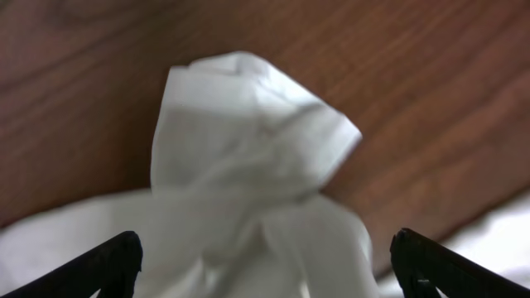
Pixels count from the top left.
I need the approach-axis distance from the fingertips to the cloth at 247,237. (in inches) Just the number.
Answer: 2
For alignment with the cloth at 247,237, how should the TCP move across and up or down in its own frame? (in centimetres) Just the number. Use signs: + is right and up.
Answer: [-1, -4]
